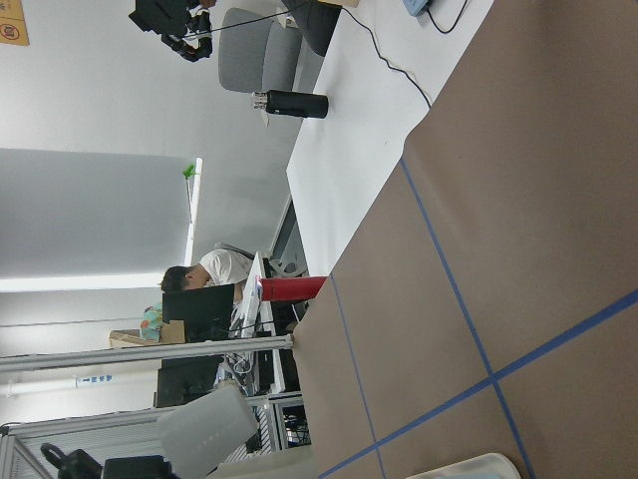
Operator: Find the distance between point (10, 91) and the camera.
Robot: 2553 millimetres
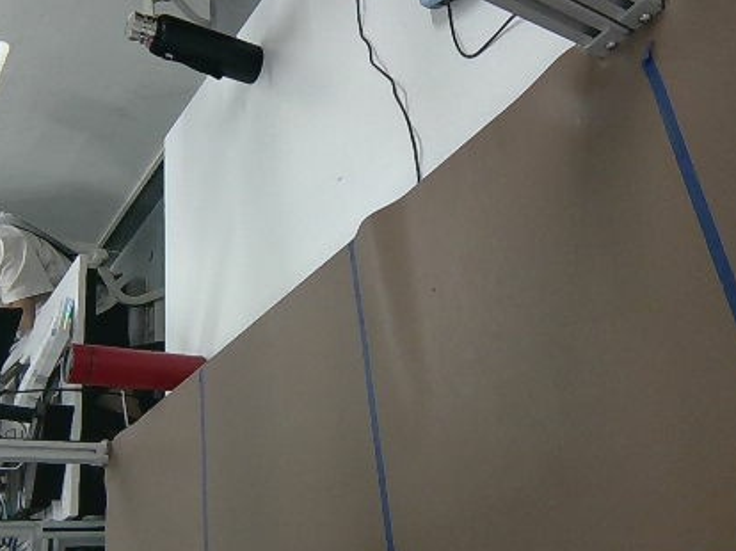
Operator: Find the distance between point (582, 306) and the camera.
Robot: 610 millimetres
